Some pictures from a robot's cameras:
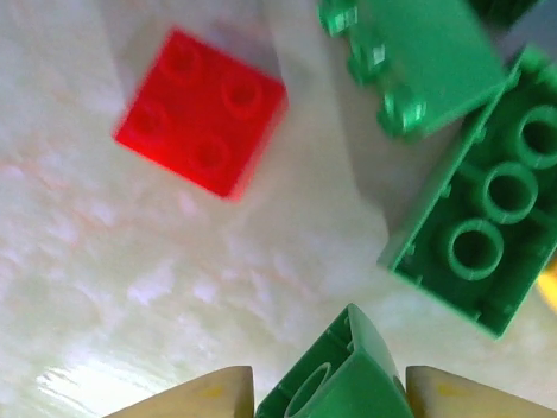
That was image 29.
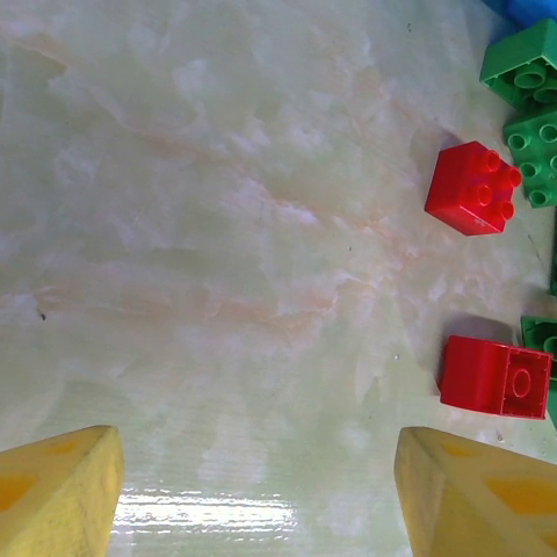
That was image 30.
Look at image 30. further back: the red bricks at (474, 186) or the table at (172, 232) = The red bricks
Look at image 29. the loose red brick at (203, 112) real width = 32 millimetres
